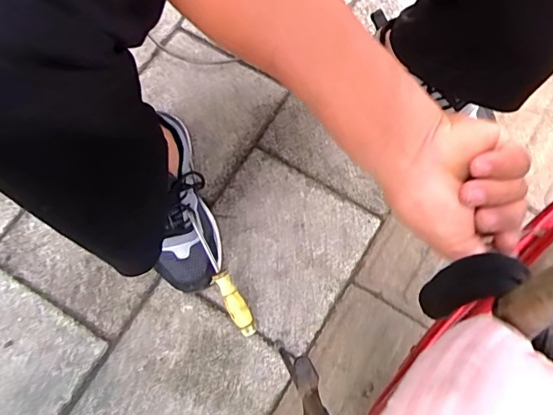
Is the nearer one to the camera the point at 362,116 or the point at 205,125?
the point at 362,116

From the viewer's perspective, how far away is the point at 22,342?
2.338ft

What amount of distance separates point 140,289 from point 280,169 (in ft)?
0.953

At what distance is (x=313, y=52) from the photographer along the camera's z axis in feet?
1.051

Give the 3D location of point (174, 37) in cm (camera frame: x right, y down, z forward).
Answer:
(-18.5, -31.3, 84.1)

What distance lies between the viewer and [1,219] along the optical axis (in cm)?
78.1

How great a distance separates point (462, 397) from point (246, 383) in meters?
0.575

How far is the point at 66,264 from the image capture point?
2.414 feet

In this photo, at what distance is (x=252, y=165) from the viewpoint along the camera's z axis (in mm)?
755

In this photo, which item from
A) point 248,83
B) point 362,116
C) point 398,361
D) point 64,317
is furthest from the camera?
point 248,83

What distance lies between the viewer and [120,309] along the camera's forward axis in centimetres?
70.5

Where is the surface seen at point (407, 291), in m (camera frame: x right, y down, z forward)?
(0.202, 0.129, 0.668)

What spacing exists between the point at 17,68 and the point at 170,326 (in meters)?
0.506

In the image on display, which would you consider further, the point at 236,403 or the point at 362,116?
the point at 236,403

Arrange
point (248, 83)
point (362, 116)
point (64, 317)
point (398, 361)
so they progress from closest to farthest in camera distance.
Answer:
point (362, 116)
point (398, 361)
point (64, 317)
point (248, 83)

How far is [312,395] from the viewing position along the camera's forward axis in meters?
0.491

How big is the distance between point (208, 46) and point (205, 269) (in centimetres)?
42.1

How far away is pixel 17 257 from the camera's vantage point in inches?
29.71

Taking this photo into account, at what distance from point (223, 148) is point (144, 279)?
0.249m

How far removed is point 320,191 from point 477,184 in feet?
1.425

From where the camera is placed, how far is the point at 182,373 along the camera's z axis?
2.188 ft

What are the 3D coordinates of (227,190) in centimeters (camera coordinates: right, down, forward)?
(-8.0, -2.8, 74.9)
